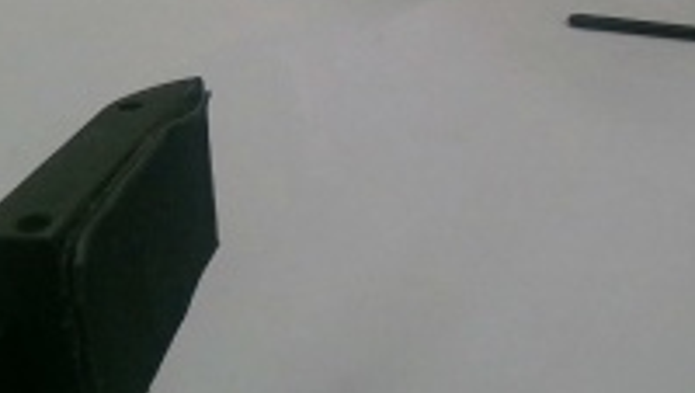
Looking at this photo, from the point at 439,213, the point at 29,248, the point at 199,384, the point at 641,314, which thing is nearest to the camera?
the point at 29,248

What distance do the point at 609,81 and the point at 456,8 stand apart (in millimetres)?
74

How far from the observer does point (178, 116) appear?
0.310 feet

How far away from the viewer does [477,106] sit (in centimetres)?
27.8

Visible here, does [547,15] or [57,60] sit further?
[547,15]

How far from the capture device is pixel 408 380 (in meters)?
0.199

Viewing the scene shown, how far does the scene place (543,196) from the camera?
24.8 centimetres

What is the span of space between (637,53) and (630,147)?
6.7 cm

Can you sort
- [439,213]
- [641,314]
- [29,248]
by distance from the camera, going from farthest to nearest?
1. [439,213]
2. [641,314]
3. [29,248]

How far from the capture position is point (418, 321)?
21.1 cm

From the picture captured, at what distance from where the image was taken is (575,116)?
27.9 centimetres

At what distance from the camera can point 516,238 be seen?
0.234 m

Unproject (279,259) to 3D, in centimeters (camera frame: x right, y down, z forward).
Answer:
(-1.9, 1.7, 22.1)

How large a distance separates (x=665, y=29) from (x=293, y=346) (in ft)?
0.755

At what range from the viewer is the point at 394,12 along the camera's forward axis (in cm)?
31.6

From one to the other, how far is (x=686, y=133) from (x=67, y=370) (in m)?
0.260

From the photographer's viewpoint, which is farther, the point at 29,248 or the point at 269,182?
the point at 269,182

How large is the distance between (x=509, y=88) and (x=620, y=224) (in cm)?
7.3

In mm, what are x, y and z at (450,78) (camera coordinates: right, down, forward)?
(40, -46, 289)

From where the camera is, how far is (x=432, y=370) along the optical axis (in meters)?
0.201

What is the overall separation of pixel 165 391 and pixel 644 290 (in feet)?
0.455

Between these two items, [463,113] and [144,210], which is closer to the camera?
[144,210]

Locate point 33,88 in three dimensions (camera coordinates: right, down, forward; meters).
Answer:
(-0.105, -0.037, 0.261)
